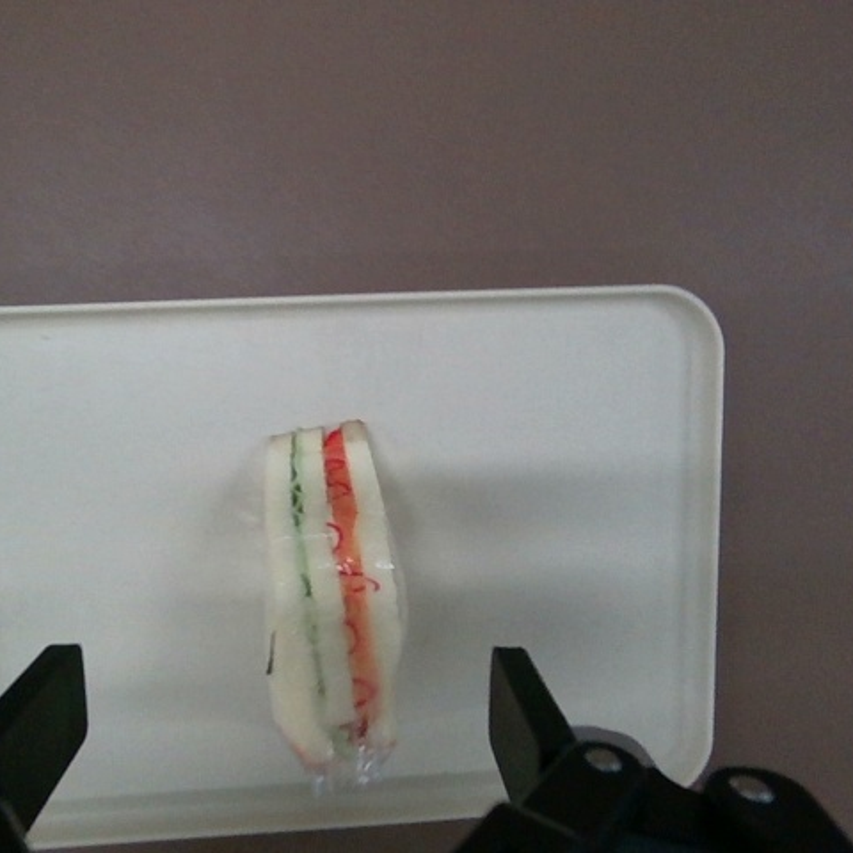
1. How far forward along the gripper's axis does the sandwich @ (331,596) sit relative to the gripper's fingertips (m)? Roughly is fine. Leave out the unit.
0.10
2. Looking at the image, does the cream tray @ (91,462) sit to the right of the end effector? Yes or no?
No
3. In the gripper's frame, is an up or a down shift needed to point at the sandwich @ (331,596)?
down
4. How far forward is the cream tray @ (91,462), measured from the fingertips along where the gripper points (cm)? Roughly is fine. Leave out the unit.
16
